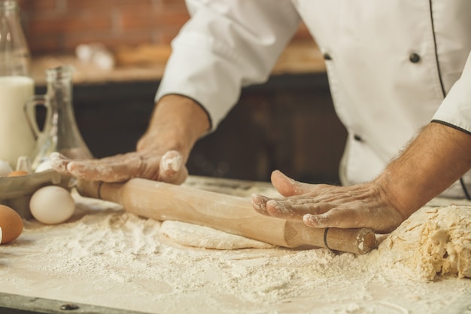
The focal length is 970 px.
- What's the minimum gripper opening that fits around the white egg near x=52, y=205?
[A] 5 centimetres
[B] 10 centimetres
- [A] 5 centimetres
- Jaw opening for the rolling pin?
[A] 2 centimetres
[B] 3 centimetres
[C] 6 centimetres
[D] 4 centimetres
- [D] 4 centimetres
- Determine the length of the rolling pin.
[A] 9 centimetres
[B] 19 centimetres
[C] 39 centimetres
- [C] 39 centimetres
- Estimate the camera's range to the rolling pin.
[A] 55 centimetres
[B] 37 centimetres
[C] 125 centimetres
[D] 83 centimetres
- [C] 125 centimetres
- Find the distance between the rolling pin near x=223, y=214 and the glass bottle near x=56, y=120.
[A] 19 centimetres
[B] 11 centimetres
[C] 35 centimetres
- [C] 35 centimetres
